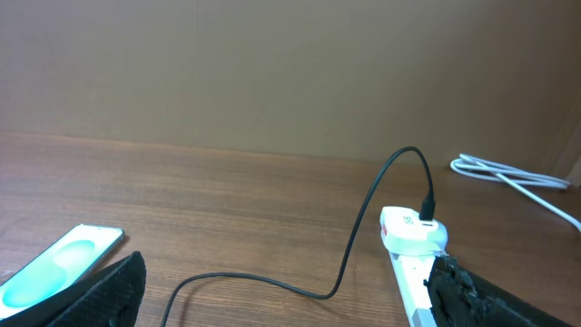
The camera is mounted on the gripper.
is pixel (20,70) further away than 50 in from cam Nope
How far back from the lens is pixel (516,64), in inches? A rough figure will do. 21 in
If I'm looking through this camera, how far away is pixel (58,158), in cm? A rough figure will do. 57 cm
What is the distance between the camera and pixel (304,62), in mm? 564 mm
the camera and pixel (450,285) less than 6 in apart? Yep
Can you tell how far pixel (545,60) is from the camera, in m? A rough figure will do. 0.53 m
